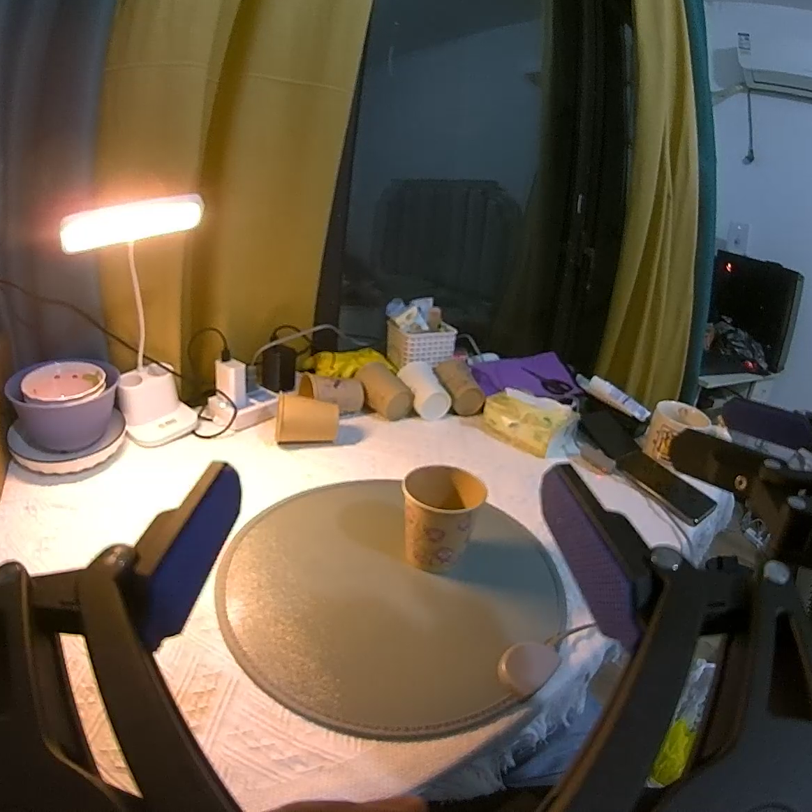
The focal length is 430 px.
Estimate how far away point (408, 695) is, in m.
0.232
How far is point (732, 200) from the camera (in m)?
1.429
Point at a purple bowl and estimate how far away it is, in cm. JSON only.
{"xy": [70, 426], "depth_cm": 39.3}
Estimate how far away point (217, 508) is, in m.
0.104
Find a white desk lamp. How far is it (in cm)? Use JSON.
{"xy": [155, 416], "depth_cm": 53.1}
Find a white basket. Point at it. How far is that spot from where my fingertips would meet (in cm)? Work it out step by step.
Where the fingertips would meet: pixel (386, 468), depth ≈ 13.1 cm
White basket: pixel (434, 347), depth ≈ 72.8 cm
Forward = object depth - fingertip depth = 72.8 - 13.1 = 59.7 cm
Right of the fingertips ≈ 8.1 cm
Down from the fingertips ≈ -5.2 cm
Total distance = √(forward² + right² + down²) = √(59.7² + 8.1² + (-5.2)²) = 60.5 cm
